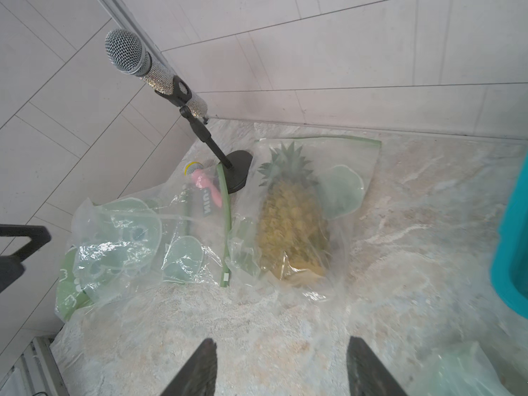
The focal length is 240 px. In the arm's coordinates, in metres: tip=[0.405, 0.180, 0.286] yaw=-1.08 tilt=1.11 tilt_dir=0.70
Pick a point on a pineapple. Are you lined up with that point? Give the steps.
Pineapple: pixel (292, 241)
Spot straight below the gripper: (365, 378)
Error right in the image ≈ -0.054 m
Error up in the image ≈ 0.135 m
Image right, in the arm's axes = (cos(yaw), sin(yaw)) = (cos(-1.08), sin(-1.08)) = (0.471, -0.882)
Image up, in the arm's axes = (-sin(yaw), cos(yaw)) = (0.882, 0.471)
Move = error right × image right + error up × image up = -0.054 × (0.471, -0.882) + 0.135 × (0.882, 0.471) = (0.094, 0.111) m
Target = tip + move = (0.405, 0.180) + (0.094, 0.111) = (0.499, 0.291) m
Length of the move = √(0.094² + 0.111²) = 0.145 m
Lined up (within 0.02 m)? 0.145 ≥ 0.02, so no
